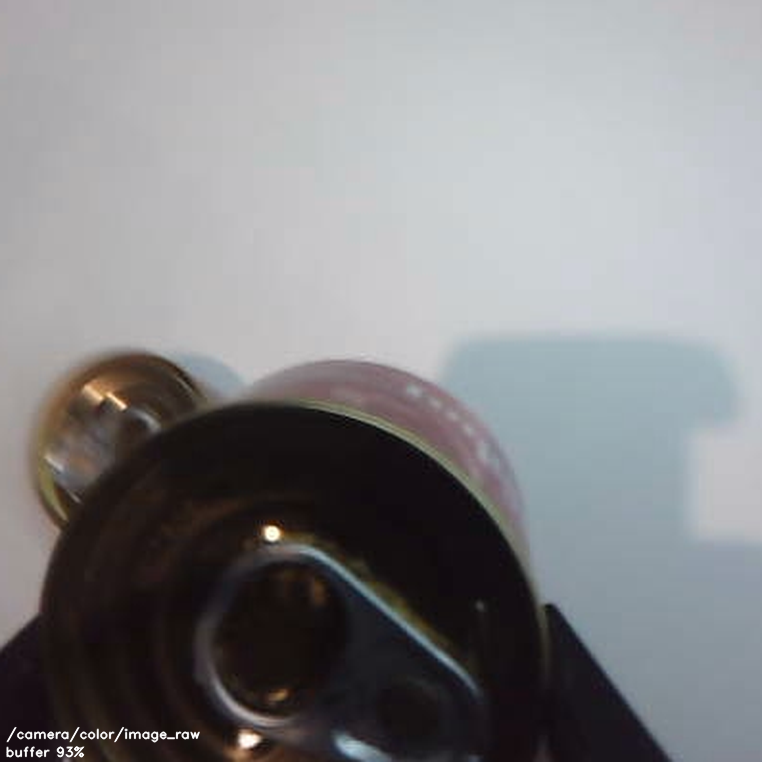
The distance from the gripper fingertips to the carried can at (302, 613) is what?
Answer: 10 mm
